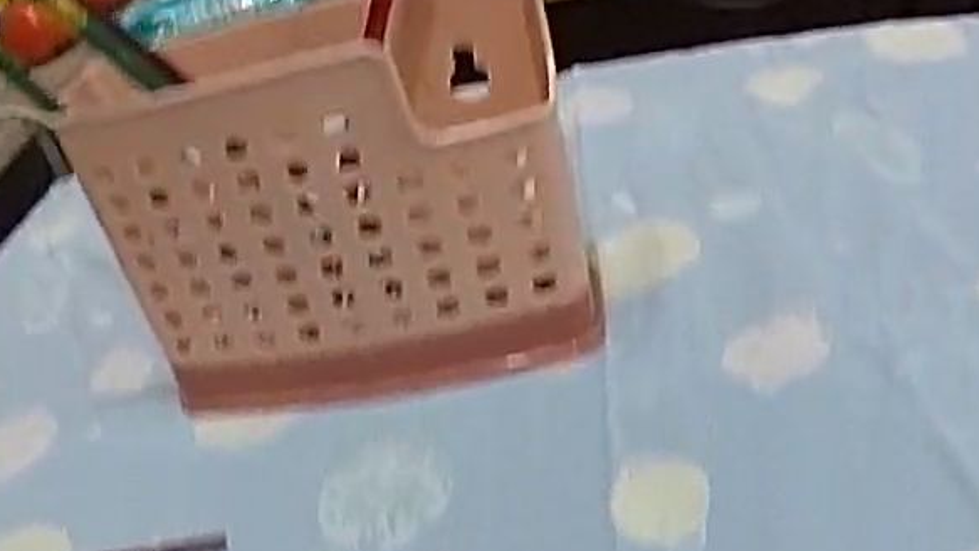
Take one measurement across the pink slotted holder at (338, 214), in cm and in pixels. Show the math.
True size ≈ 15.7 cm
Edges: (289, 11), (369, 394)
Size in pixels = sqrt((369 - 289)^2 + (394 - 11)^2) = 391 px
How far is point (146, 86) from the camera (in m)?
0.35
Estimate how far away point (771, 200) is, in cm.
45.0
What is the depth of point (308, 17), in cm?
39.2
